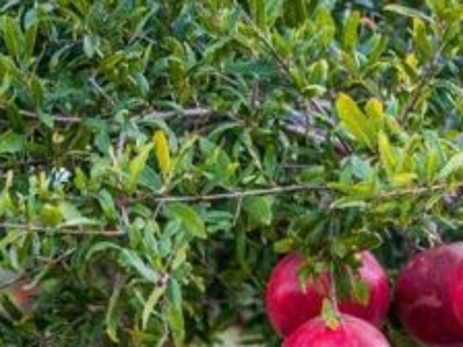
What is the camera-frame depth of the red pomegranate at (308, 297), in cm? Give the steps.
Edges: (264, 299), (390, 285)
Physical size across the view ≈ 8.9 cm
Size in pixels = √((390 - 264)² + (299 - 285)²) = 127 px
Focal length ≈ 3270 px
Depth = focal length · physical size / size in pixels = 3270 · 8.9 / 127 = 229.2 cm
